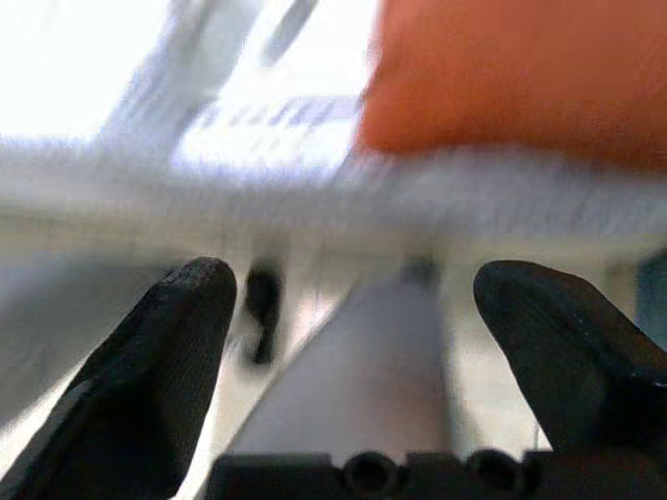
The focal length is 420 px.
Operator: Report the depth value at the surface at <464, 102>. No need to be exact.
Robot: About 16 cm
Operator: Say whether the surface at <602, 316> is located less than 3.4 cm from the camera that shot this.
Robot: Nope
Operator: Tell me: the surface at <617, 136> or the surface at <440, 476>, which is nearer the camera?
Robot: The surface at <440, 476>
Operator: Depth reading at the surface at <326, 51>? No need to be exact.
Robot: About 27 cm
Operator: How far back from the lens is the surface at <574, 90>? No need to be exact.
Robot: About 15 cm
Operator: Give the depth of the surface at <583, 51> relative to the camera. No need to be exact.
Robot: About 15 cm
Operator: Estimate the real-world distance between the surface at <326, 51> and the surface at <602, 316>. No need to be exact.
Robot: About 25 cm
